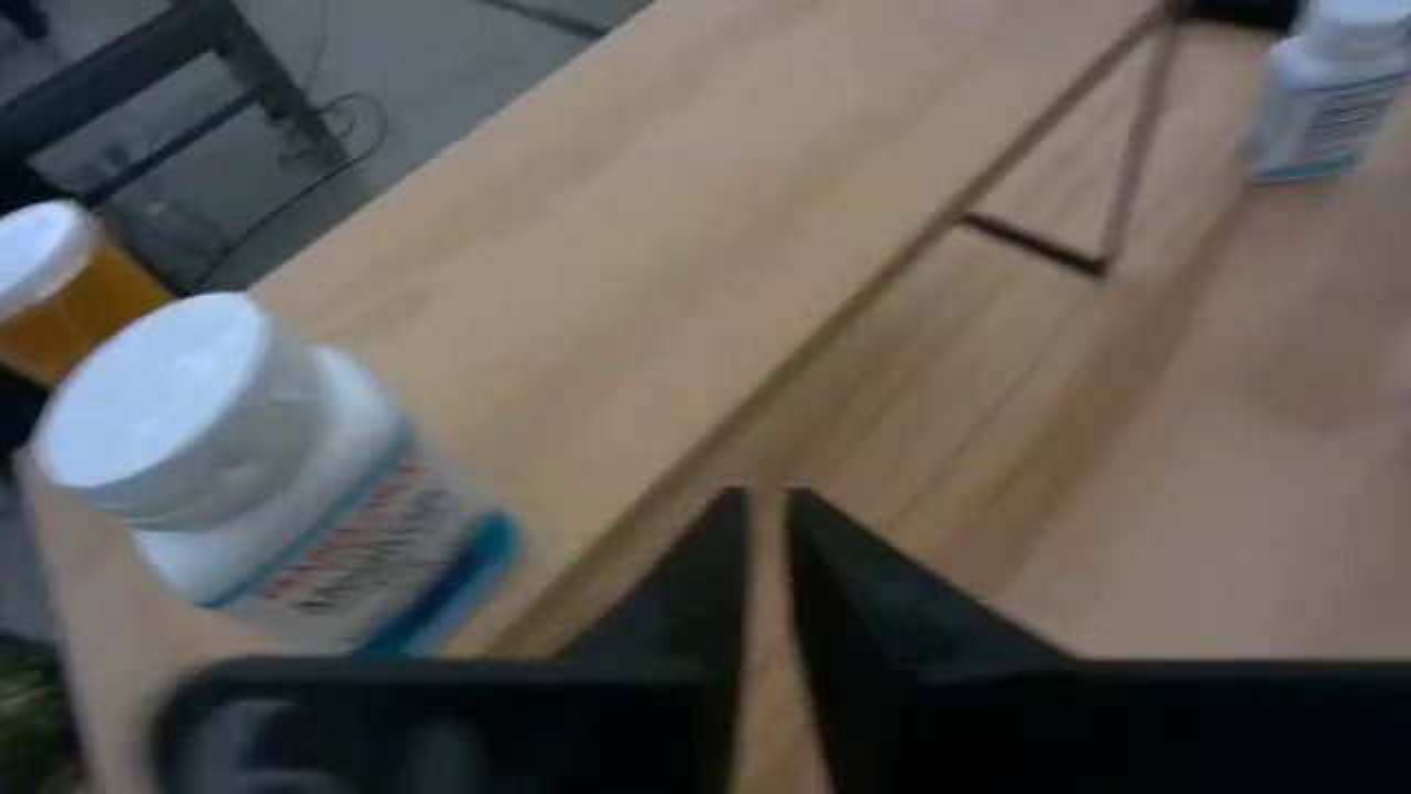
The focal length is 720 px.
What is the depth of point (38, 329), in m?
0.188
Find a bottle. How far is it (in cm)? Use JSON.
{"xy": [223, 431], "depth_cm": 11.4}
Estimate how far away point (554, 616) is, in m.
0.170
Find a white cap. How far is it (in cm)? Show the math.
Location: (179, 422)
Endpoints: (100, 505), (276, 329)
Apparent size = √((276 − 100)² + (505 − 329)²) = 249 px
Real size ≈ 3.9 cm
Depth = focal length × real size ÷ apparent size = 720 × 3.9 ÷ 249 = 11.3 cm
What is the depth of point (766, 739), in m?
0.274
